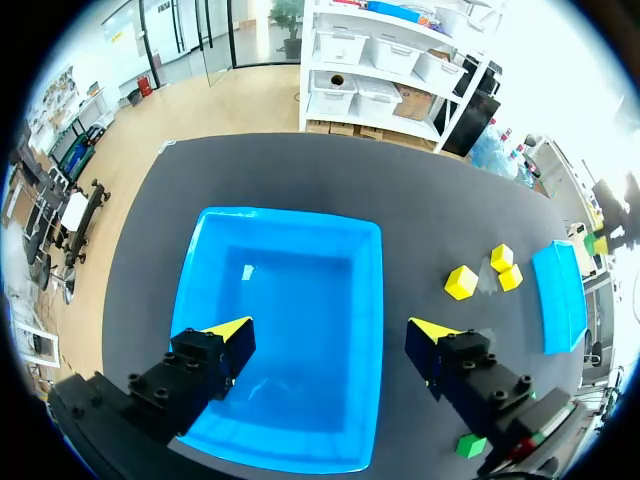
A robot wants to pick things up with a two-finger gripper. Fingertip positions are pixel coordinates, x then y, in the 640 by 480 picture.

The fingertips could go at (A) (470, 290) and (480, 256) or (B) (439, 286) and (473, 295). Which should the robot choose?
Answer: B

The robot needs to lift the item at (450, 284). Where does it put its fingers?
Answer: [[442, 303], [467, 263]]

